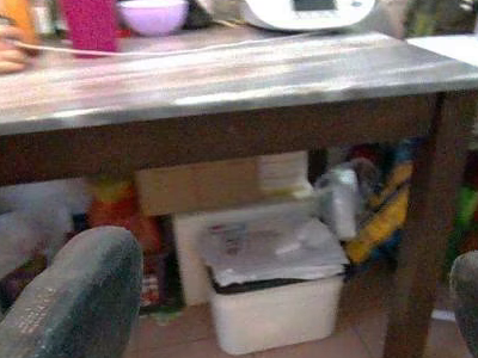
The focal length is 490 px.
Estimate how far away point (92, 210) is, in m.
1.20
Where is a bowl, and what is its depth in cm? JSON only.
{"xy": [151, 16], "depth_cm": 97.4}
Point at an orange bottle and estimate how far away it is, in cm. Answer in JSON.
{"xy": [7, 0], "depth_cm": 81.0}
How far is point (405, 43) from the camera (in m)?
0.87
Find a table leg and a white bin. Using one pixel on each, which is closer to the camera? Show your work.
Table leg: pixel (440, 158), depth ≈ 77.6 cm
White bin: pixel (244, 314), depth ≈ 109.2 cm
Depths: 77.6 < 109.2
Closer to the camera: table leg
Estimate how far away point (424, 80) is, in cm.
66.6
